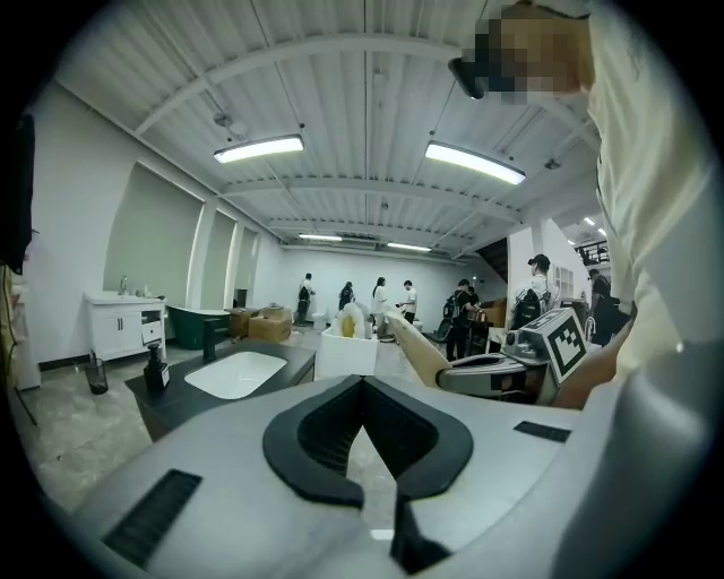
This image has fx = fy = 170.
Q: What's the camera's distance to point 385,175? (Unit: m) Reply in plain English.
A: Approximately 2.28 m.
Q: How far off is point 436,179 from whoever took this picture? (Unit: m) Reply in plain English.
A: Maybe 2.17 m.
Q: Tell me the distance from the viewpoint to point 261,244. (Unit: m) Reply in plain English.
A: Roughly 4.33 m.
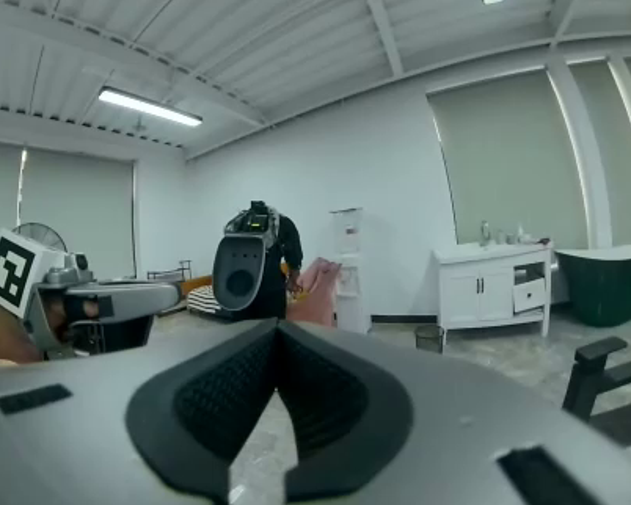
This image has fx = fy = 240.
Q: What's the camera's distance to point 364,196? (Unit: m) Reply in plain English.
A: Approximately 2.79 m.
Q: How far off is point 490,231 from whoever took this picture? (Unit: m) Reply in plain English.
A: Maybe 2.31 m.
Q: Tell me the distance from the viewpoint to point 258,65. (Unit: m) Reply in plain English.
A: Roughly 1.93 m.
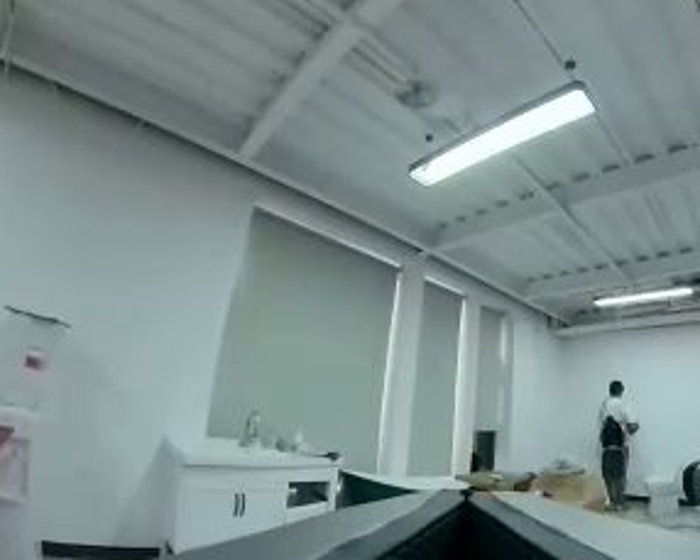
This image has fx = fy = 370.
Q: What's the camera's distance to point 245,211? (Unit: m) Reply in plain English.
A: Approximately 2.98 m.
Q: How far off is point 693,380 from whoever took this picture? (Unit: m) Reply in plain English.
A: Maybe 3.02 m.
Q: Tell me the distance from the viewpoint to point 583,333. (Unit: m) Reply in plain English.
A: Roughly 4.32 m.
